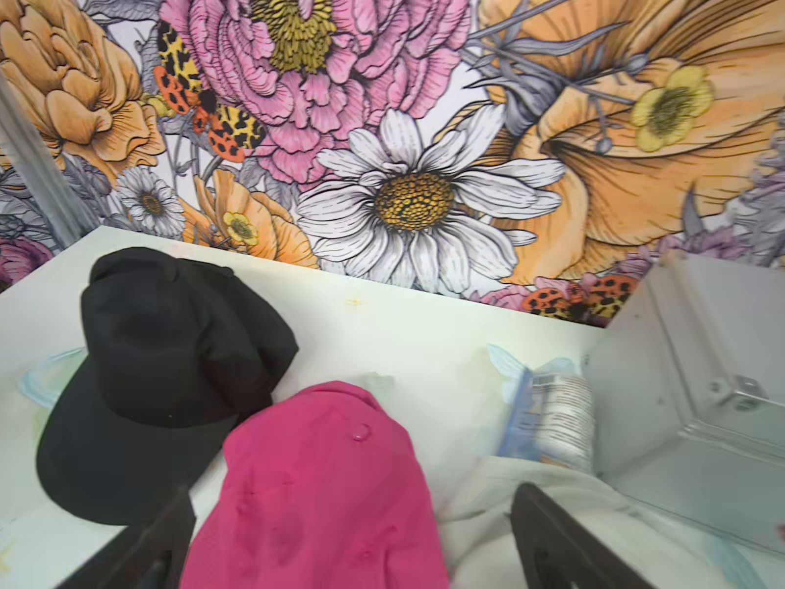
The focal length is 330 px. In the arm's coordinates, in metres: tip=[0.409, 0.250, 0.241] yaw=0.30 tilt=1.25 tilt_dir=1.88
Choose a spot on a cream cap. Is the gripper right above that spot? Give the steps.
Cream cap: pixel (611, 530)
Where the gripper would land: below the image
Offset right in the image ≈ 0.148 m
Offset up in the image ≈ 0.020 m
Image right, in the arm's axes = (cos(yaw), sin(yaw)) = (cos(0.30), sin(0.30)) = (0.955, 0.296)
Image up, in the arm's axes = (-sin(yaw), cos(yaw)) = (-0.296, 0.955)
Move = offset right * image right + offset up * image up = 0.148 * (0.955, 0.296) + 0.020 * (-0.296, 0.955) = (0.135, 0.063) m
Target = tip + move = (0.409, 0.250) + (0.135, 0.063) = (0.544, 0.313) m
Length of the move = sqrt(0.135^2 + 0.063^2) = 0.149 m
Lined up (within 0.02 m)? 0.149 >= 0.02, so no
